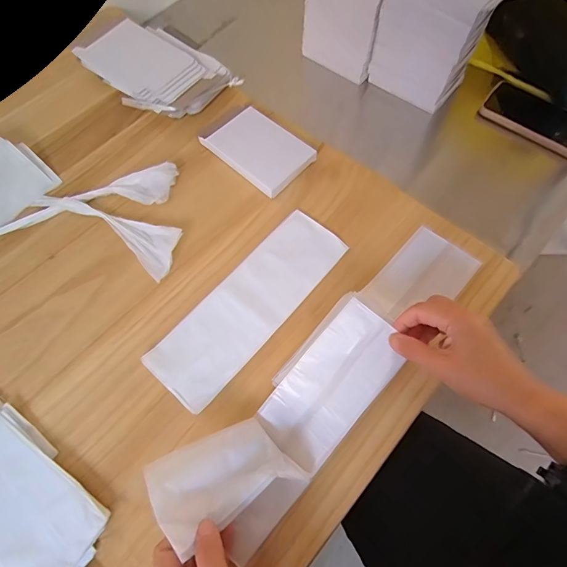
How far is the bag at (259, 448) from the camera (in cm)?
33.7
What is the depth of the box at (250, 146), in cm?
49.3
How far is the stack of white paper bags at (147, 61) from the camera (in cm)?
55.2
